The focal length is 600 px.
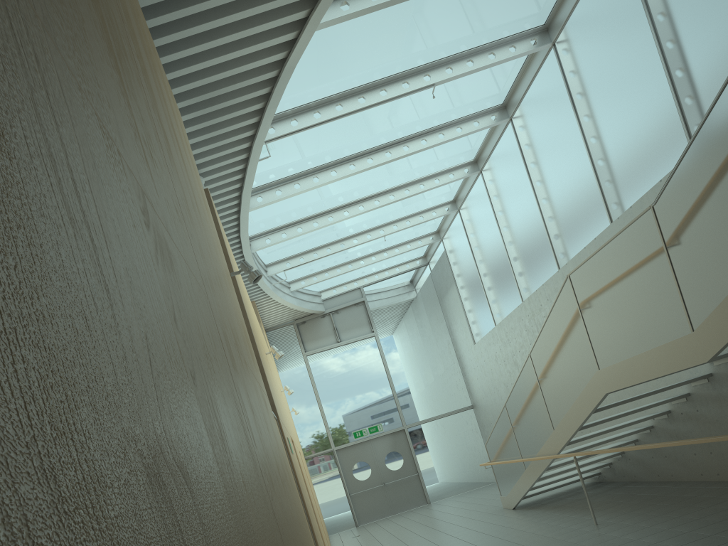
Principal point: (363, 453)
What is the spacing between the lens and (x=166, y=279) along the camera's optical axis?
1103 mm

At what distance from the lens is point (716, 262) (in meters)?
4.08

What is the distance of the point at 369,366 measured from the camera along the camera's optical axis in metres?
16.1

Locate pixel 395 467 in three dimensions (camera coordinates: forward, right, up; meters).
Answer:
(16.05, 0.84, -0.36)

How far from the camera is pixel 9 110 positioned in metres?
0.51

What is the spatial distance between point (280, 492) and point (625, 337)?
4192 mm

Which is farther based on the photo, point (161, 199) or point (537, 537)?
point (537, 537)

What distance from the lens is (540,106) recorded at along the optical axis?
8572 mm

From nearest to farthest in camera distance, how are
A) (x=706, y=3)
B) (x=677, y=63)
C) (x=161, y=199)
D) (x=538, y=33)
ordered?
1. (x=161, y=199)
2. (x=706, y=3)
3. (x=677, y=63)
4. (x=538, y=33)

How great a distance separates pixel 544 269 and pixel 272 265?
18.4 feet

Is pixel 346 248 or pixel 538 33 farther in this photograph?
pixel 346 248

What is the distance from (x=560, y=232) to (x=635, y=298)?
4541mm

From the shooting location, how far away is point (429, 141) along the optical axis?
370 inches

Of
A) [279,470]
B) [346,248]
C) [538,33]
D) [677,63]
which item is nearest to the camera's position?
[279,470]

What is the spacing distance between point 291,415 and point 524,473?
814cm

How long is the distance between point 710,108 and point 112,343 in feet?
14.5

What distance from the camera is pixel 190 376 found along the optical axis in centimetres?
104

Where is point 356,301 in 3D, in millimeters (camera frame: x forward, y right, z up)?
(16087, -199, 4067)

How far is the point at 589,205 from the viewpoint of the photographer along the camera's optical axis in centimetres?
813

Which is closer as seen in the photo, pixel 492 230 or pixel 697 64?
pixel 697 64

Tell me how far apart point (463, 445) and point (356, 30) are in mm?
10956

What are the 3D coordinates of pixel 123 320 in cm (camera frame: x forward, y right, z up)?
(68, -27, 15)

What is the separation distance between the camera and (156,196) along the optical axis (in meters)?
1.34
